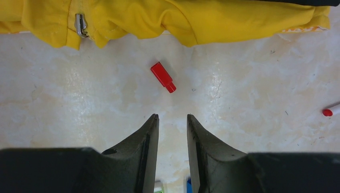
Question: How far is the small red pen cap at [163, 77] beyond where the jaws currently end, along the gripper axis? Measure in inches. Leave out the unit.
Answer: 2

